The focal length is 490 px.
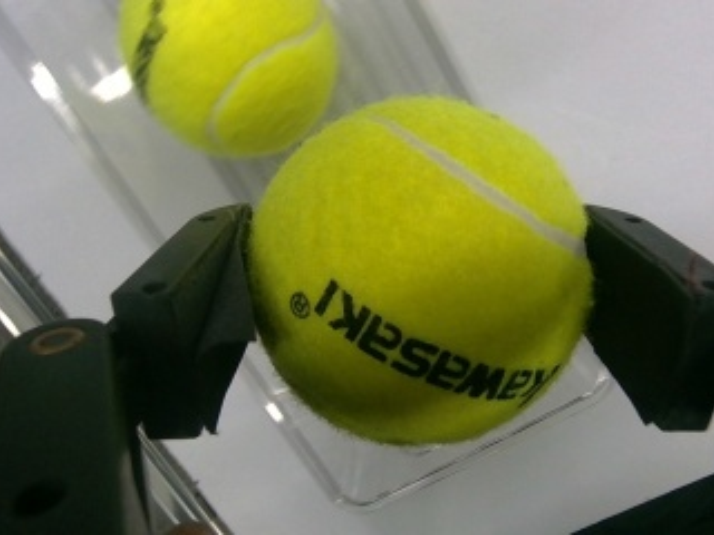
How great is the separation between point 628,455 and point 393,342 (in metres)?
0.22

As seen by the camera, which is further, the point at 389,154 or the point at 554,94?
the point at 554,94

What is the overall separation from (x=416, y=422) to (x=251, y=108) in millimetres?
107

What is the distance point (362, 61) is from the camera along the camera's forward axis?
19.2 cm

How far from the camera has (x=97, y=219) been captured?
0.717ft

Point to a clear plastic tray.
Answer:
[400, 473]

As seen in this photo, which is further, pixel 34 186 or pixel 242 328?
pixel 34 186

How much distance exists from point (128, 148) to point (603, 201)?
0.660 feet

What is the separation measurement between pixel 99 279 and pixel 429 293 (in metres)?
0.20

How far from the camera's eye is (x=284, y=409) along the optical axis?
0.24 m

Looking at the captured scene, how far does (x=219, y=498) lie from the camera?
0.828 feet

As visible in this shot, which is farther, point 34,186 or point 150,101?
point 34,186

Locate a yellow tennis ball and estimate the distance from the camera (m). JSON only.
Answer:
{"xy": [422, 224], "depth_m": 0.064}

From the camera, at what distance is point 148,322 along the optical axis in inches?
2.63

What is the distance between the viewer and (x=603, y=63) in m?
0.18

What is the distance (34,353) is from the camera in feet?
0.21

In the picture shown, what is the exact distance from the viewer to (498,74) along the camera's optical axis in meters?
0.19

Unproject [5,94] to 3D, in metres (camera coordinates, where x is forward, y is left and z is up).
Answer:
(0.208, 0.143, 0.071)

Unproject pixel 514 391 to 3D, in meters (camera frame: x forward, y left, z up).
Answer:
(0.072, -0.024, -0.019)
